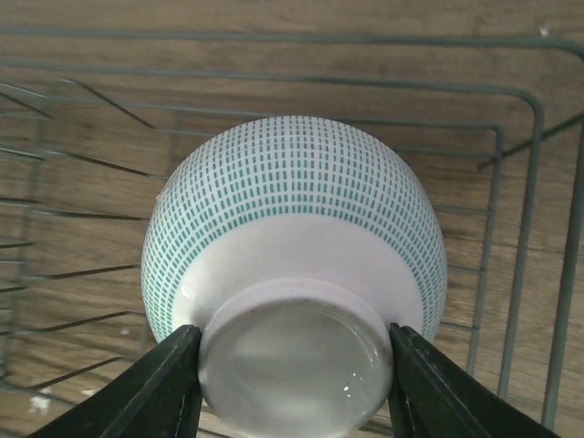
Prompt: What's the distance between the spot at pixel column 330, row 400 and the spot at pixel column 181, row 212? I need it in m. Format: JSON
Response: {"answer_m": 0.063}

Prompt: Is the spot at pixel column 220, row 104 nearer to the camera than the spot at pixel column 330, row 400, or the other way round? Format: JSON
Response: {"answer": "spot at pixel column 330, row 400"}

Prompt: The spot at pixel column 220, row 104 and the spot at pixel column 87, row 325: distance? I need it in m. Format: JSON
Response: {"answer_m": 0.186}

